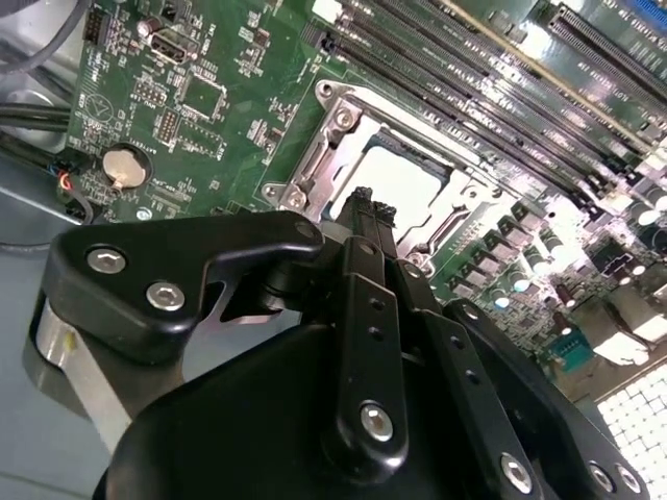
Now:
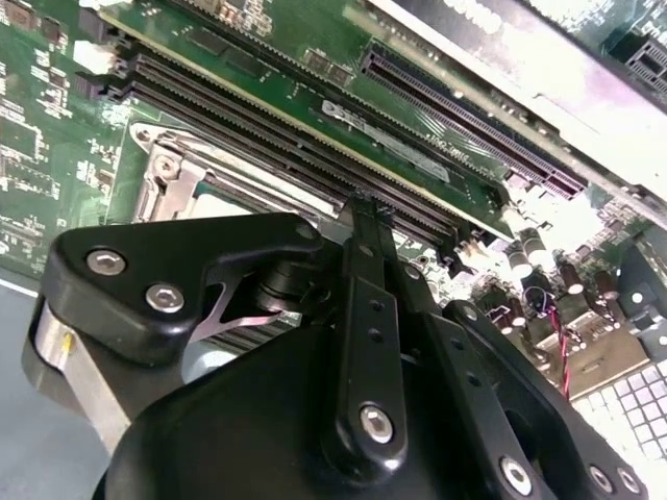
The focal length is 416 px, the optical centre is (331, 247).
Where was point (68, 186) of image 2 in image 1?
[234, 146]
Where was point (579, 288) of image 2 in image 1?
out of view
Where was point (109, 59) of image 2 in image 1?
[339, 10]
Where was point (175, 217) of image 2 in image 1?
[338, 172]
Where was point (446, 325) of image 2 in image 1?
on the gripper
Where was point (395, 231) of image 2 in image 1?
[535, 184]
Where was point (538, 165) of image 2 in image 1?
out of view
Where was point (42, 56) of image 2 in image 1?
[253, 18]
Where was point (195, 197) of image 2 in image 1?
[364, 151]
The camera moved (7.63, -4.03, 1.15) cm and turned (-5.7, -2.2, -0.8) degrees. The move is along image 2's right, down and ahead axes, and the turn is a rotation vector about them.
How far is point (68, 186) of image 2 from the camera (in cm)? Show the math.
In image 1: (234, 146)
Lens distortion: small
Corrected for the turn = (234, 146) rotated by (5.7, 2.2, 0.8) degrees = (250, 101)
Shift in x = 250 − 68 = 182 px
Pixels from centre = 250 − 331 = -81 px
Depth = (focal length × move right − pixels from centre × move ahead) ÷ shift = (416 × 7.63 − (-81) × 1.15) ÷ 182 = (3174.08 − (-93.15)) ÷ 182 = 3267.23 ÷ 182 = 18.0 cm
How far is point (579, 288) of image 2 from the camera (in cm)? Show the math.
In image 1: out of view, so can't triangulate
Depth by eye ≈ 17.1 cm
